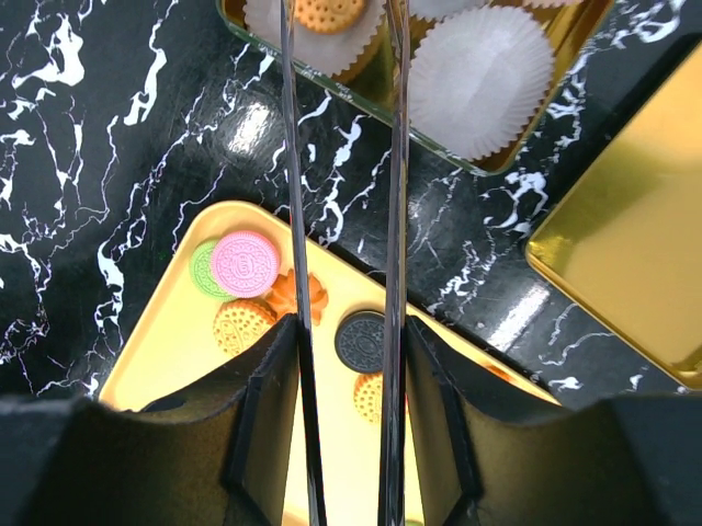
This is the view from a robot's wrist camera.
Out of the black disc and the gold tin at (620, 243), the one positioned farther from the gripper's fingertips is the gold tin.
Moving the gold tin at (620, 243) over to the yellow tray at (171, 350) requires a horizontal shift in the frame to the left.
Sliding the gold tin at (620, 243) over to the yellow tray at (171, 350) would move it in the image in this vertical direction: down.
